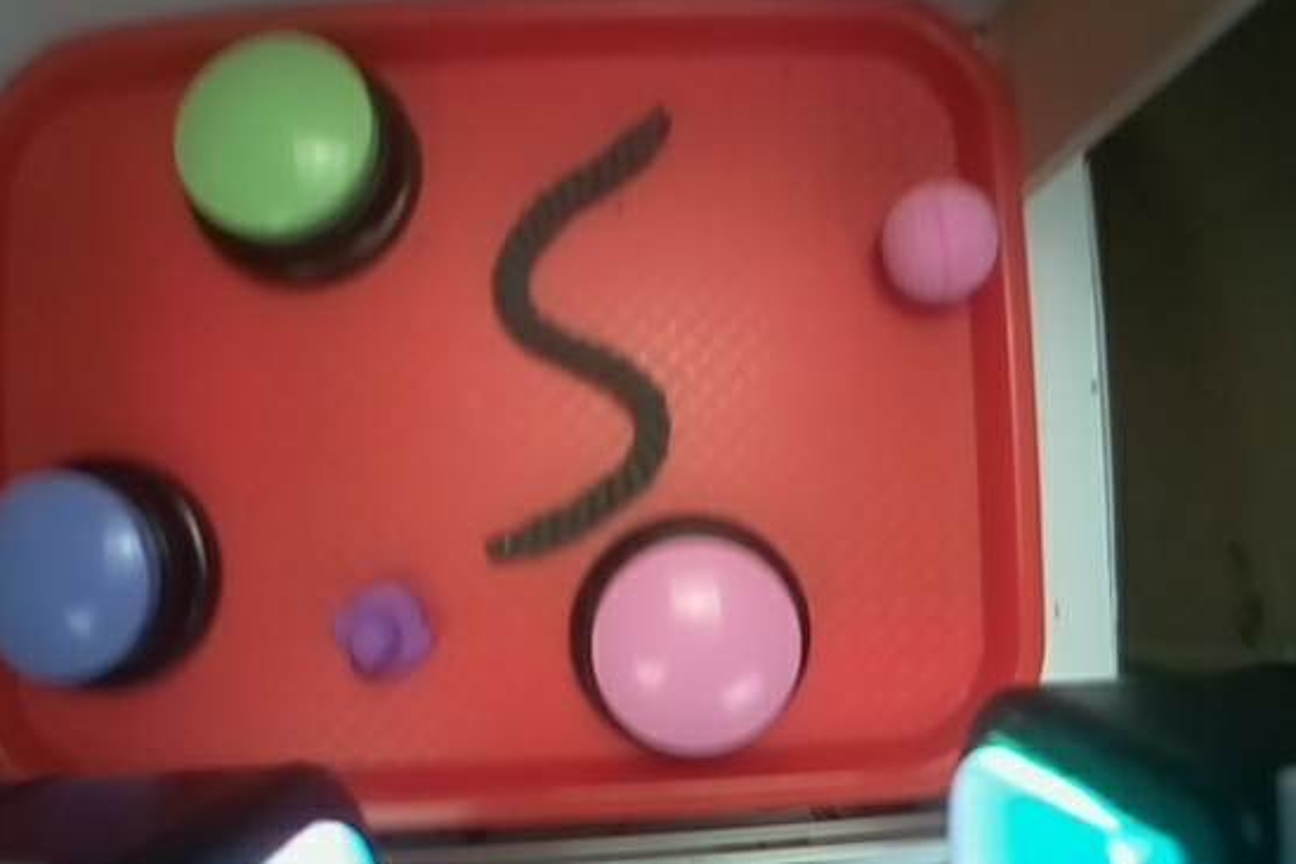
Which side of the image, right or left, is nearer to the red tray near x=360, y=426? Left.
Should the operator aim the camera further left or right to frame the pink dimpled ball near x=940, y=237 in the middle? Right.
